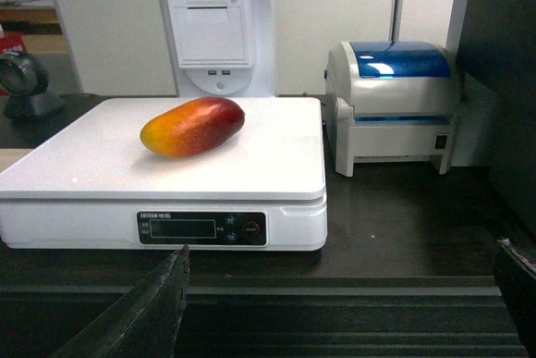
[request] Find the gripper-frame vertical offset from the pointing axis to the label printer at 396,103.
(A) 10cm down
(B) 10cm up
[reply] A
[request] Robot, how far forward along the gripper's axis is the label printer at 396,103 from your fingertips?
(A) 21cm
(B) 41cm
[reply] B
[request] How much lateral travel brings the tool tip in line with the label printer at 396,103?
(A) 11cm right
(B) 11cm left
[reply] A
